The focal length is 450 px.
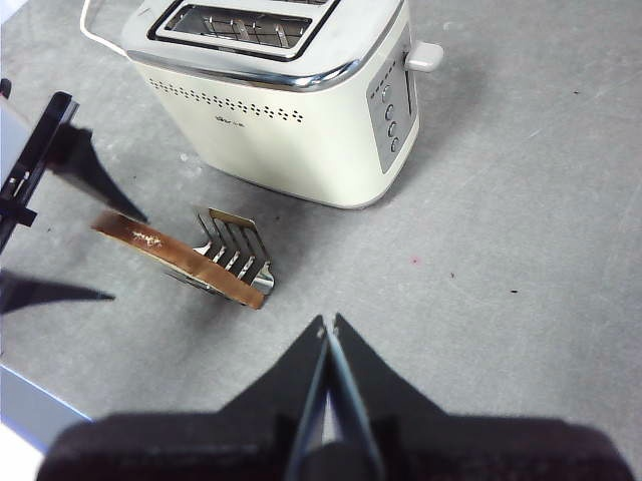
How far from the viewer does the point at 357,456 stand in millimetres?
75

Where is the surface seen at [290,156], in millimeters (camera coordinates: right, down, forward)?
(-35, -75, 413)

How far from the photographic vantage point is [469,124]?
49.8 cm

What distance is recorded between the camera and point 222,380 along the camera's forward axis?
1.367ft

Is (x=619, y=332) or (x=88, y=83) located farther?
(x=88, y=83)

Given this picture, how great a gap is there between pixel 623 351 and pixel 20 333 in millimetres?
581

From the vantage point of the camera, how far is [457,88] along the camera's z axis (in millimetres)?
528

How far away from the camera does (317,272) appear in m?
0.450

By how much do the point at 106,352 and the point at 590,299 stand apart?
45.2 cm

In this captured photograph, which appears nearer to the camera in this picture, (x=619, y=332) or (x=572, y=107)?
(x=619, y=332)

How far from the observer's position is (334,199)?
1.482ft

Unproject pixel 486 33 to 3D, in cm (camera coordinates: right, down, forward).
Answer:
(19.4, -25.4, 56.2)

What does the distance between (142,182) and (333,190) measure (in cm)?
27.0

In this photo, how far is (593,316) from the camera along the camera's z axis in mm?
371

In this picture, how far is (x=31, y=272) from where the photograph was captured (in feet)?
1.748

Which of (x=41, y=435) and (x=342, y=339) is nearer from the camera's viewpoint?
(x=342, y=339)

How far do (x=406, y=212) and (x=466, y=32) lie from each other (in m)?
0.274

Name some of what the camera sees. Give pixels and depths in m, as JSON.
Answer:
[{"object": "toaster", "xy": [282, 111], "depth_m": 0.357}]
